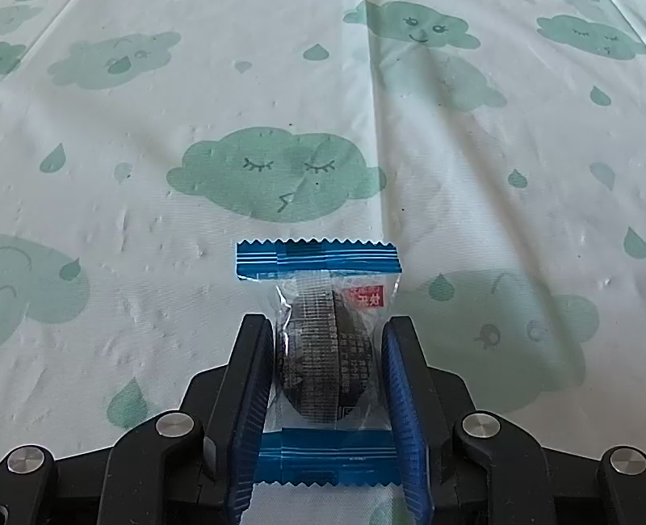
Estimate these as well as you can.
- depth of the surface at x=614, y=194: 0.164m.
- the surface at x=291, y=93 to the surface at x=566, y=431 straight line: 0.157m.
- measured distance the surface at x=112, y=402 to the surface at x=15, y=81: 0.176m.
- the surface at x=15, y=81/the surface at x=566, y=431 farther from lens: The surface at x=15, y=81.
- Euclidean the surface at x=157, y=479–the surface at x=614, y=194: 0.175m.
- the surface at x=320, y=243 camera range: 0.131m.
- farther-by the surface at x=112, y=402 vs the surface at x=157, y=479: 0.053m.
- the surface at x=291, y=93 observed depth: 0.191m.
